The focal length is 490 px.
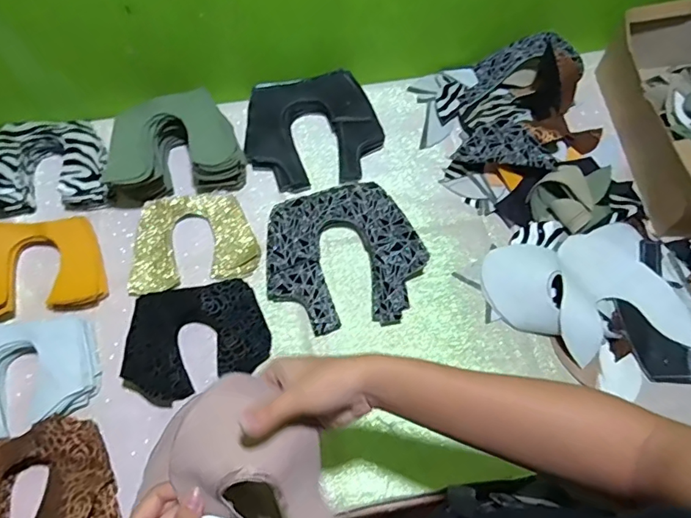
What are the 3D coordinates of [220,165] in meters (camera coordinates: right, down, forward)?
(-0.165, -0.124, 0.650)

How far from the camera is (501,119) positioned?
0.701m

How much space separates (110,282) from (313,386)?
390 millimetres

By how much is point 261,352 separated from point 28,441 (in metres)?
0.252

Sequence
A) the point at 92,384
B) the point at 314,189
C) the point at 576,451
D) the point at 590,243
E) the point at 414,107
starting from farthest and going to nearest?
the point at 414,107 > the point at 314,189 > the point at 590,243 > the point at 92,384 > the point at 576,451

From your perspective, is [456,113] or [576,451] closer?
[576,451]

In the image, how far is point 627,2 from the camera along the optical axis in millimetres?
1158

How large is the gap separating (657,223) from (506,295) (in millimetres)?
244

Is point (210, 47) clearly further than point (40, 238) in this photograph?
Yes

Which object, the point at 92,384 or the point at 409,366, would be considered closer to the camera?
the point at 409,366

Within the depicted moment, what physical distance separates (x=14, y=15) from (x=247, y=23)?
286 millimetres

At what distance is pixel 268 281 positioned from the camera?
61.1cm

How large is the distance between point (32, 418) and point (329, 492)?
335mm

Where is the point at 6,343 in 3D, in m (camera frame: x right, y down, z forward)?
(-0.387, 0.097, 0.559)

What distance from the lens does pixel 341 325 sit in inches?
23.83

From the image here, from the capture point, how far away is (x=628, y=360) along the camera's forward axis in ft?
1.902

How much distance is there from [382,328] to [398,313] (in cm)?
2.7

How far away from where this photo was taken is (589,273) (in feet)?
2.035

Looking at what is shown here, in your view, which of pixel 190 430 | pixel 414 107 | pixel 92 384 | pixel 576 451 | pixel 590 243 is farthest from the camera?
pixel 414 107

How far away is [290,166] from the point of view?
0.702 meters

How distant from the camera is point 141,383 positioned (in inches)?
21.41

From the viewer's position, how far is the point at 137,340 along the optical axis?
1.833 feet

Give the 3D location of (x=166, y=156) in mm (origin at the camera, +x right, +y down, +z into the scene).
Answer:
(-265, -153, 726)
